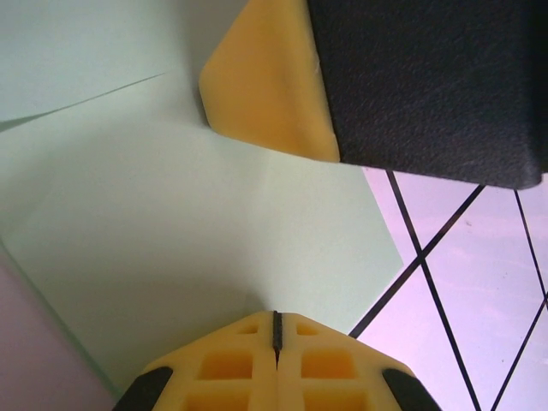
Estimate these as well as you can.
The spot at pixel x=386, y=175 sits 129 millimetres from the camera.
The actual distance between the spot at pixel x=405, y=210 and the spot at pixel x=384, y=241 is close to 18 millimetres.
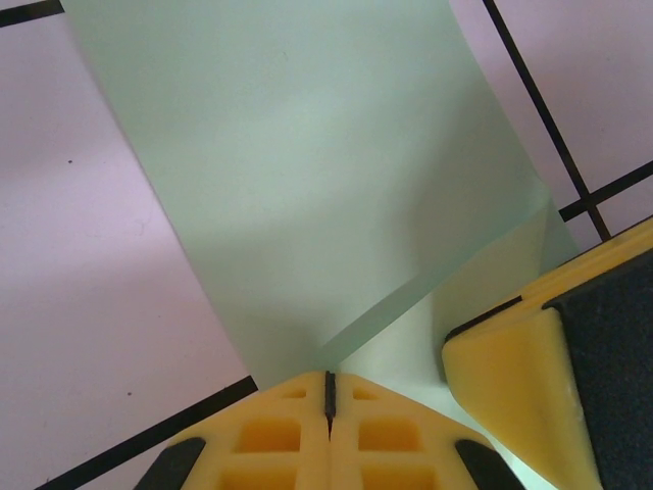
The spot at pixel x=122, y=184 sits 93 millimetres from the camera.
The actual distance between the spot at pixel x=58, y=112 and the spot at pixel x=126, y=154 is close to 17 millimetres.
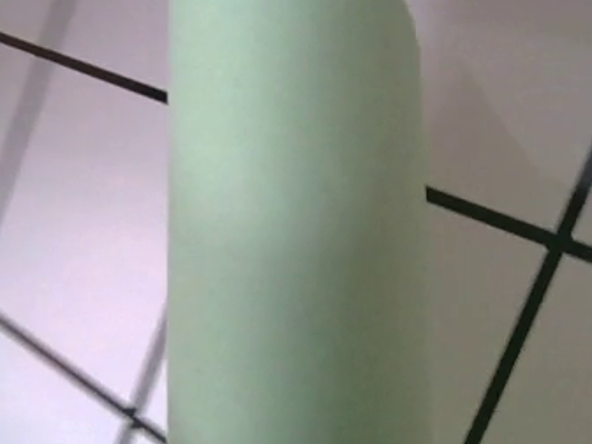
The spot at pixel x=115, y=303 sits 232 millimetres from the camera.
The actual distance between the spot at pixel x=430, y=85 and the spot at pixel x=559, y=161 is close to 39 millimetres.
